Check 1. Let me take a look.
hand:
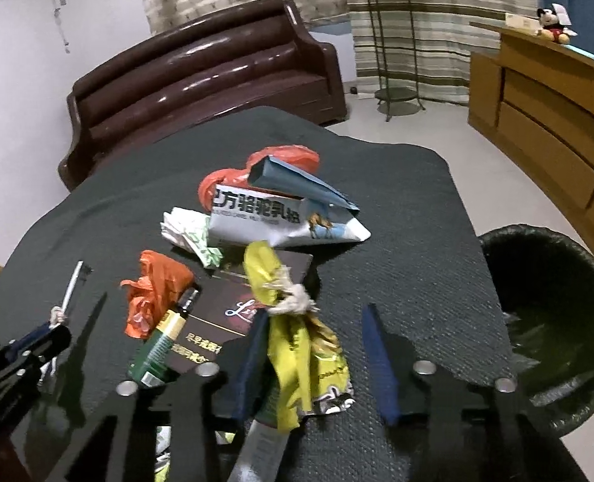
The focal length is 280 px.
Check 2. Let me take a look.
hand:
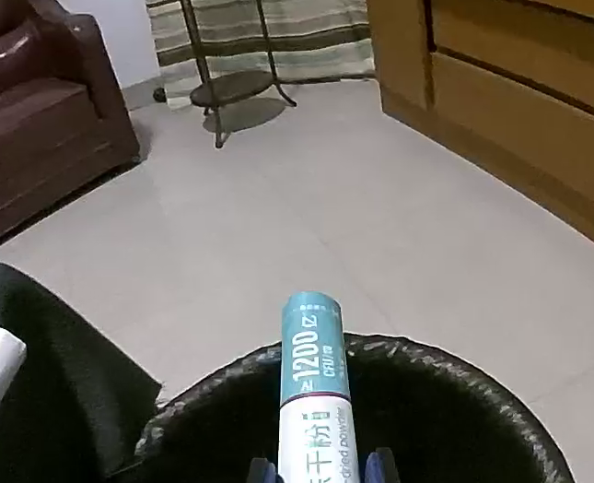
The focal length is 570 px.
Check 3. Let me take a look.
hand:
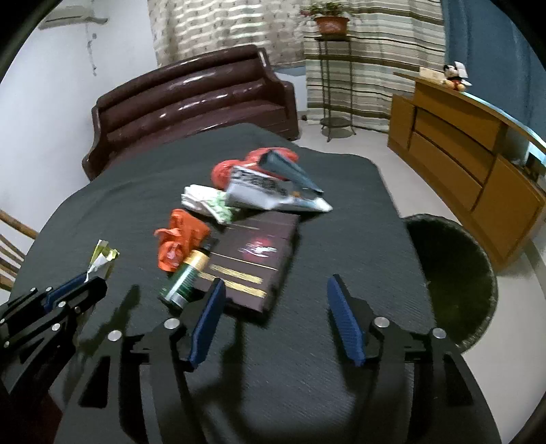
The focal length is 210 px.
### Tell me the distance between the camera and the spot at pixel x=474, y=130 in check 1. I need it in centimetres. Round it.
134

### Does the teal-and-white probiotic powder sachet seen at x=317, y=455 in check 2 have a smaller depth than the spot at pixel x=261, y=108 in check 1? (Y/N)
Y

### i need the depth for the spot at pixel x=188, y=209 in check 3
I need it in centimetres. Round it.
23

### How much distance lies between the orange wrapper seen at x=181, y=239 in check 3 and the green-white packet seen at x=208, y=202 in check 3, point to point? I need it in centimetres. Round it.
5

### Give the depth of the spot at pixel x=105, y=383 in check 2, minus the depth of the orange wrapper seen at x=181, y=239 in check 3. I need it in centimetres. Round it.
13

